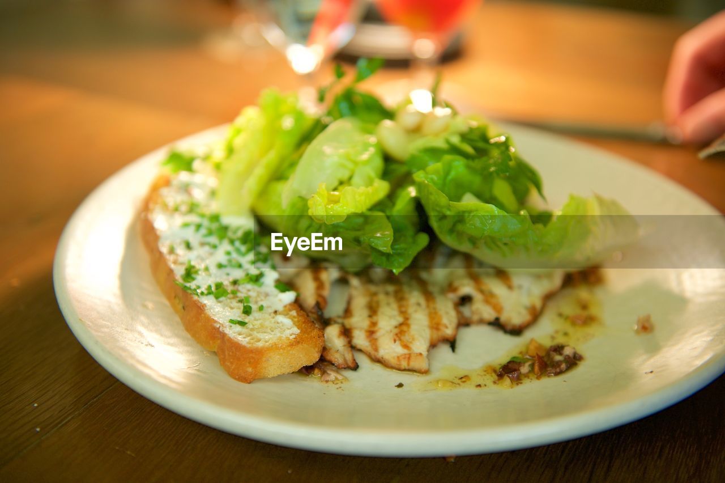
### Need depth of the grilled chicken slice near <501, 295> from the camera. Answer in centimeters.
37.7 cm

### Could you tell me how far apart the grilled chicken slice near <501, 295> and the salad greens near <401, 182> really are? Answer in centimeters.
6.2 cm

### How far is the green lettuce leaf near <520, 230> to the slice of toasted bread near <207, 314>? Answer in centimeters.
12.0 cm

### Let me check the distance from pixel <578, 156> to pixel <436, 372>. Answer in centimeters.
16.6 cm

